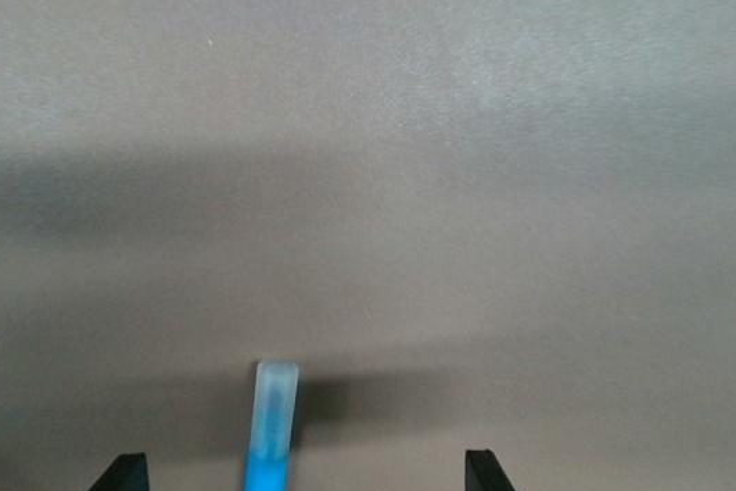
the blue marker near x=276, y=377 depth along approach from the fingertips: 3.5 cm.
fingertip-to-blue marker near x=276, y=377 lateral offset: 1.3 cm left.
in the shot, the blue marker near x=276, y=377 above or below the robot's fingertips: Above.
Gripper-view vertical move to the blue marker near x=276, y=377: Up.
